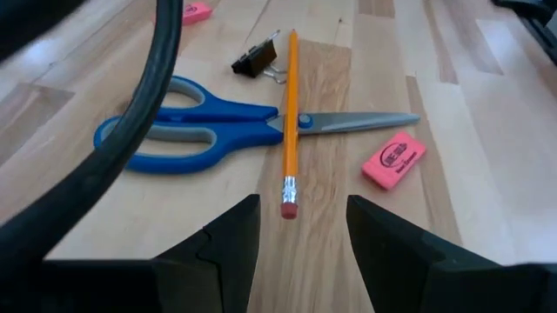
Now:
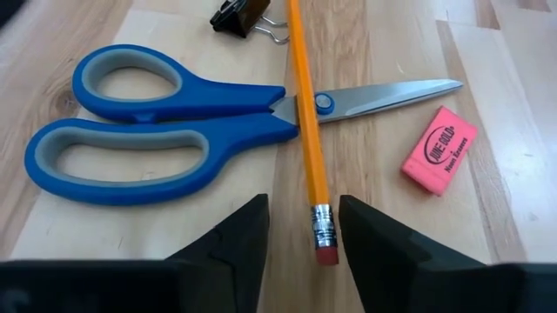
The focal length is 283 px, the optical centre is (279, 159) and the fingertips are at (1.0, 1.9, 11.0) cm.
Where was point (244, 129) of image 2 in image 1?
[244, 131]
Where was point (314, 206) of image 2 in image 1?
[285, 177]
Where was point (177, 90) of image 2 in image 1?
[201, 104]
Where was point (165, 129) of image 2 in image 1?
[189, 126]
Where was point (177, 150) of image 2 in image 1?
[193, 143]
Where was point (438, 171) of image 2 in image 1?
[390, 172]
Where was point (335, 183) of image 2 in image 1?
[308, 175]
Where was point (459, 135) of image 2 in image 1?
[411, 149]
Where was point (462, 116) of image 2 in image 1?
[418, 139]
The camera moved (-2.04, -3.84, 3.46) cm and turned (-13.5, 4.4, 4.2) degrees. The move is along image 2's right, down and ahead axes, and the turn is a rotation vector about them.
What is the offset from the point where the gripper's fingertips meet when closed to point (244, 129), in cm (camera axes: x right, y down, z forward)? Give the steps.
In image 1: (244, 131)
Lens distortion: small
With the camera's turn undone = (244, 131) rotated by (13.5, -4.4, -4.2) degrees = (214, 64)
Disparity in y = 64 - 129 = -65 px
Pixels from centre = 64 - 159 = -95 px
Depth = (focal length * move down - pixels from centre * move ahead) / disparity = (283 * (-3.84) - (-95) * 3.46) / (-65) = (-1086.72 - (-328.7)) / (-65) = -758.02 / (-65) = 11.7 cm
Right of the camera = (x - centre x) * depth / focal length = (244 - 279) * 11.7 / 283 = -1.4 cm
Down from the camera = (y - centre y) * depth / focal length = (129 - 159) * 11.7 / 283 = -1.2 cm
From the fingertips = (right, down, depth) - fingertips = (-1.4, -1.2, 11.7) - (1.0, 1.9, 11.0) = (-2.4, -3.1, 0.7) cm
Between the fingers? no
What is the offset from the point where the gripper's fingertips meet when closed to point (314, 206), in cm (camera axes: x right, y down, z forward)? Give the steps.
In image 1: (285, 177)
Lens distortion: small
With the camera's turn undone = (285, 177) rotated by (13.5, -4.4, -4.2) degrees = (262, 110)
Disparity in y = 110 - 206 = -96 px
Pixels from centre = 110 - 159 = -49 px
Depth = (focal length * move down - pixels from centre * move ahead) / disparity = (283 * (-3.84) - (-49) * 3.46) / (-96) = (-1086.72 - (-169.54)) / (-96) = -917.18 / (-96) = 9.6 cm
Right of the camera = (x - centre x) * depth / focal length = (314 - 279) * 9.6 / 283 = 1.2 cm
Down from the camera = (y - centre y) * depth / focal length = (206 - 159) * 9.6 / 283 = 1.6 cm
From the fingertips = (right, down, depth) - fingertips = (1.2, 1.6, 9.6) - (1.0, 1.9, 11.0) = (0.2, -0.3, -1.4) cm
Between the fingers? yes
